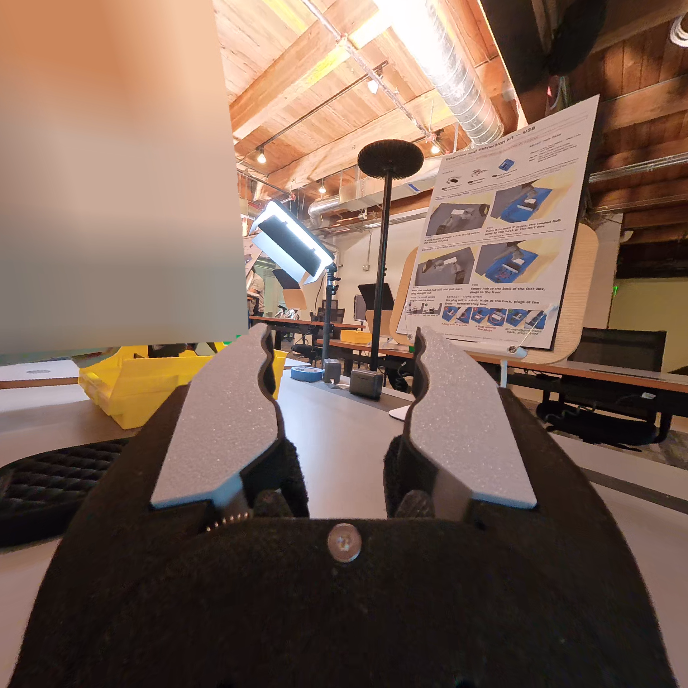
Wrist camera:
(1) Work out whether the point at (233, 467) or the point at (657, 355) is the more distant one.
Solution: the point at (657, 355)
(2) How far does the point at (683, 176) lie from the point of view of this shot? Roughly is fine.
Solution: roughly 4.2 m
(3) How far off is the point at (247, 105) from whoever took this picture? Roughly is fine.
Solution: roughly 3.3 m
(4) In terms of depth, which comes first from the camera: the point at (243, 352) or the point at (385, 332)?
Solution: the point at (243, 352)
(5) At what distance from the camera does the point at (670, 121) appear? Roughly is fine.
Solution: roughly 3.3 m
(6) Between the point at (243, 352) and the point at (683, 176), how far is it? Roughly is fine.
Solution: roughly 6.8 m
